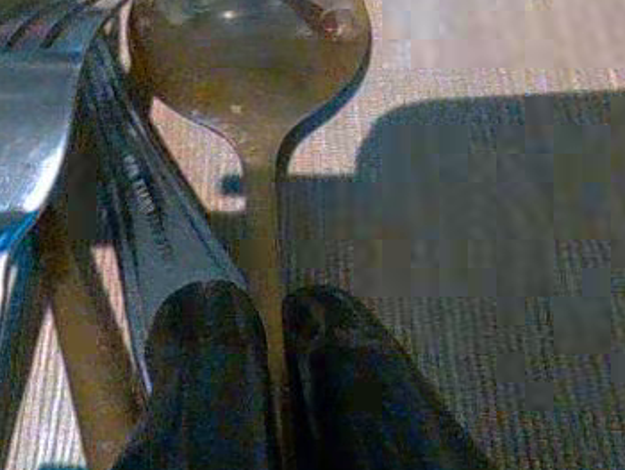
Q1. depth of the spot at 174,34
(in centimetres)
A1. roughly 12.2 centimetres

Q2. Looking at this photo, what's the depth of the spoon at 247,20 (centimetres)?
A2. roughly 12.2 centimetres

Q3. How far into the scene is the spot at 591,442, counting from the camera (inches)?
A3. roughly 4.1 inches

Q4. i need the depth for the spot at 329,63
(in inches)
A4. roughly 4.9 inches

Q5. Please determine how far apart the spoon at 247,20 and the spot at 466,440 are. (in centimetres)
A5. roughly 7.9 centimetres

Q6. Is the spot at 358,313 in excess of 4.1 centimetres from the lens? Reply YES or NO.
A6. YES

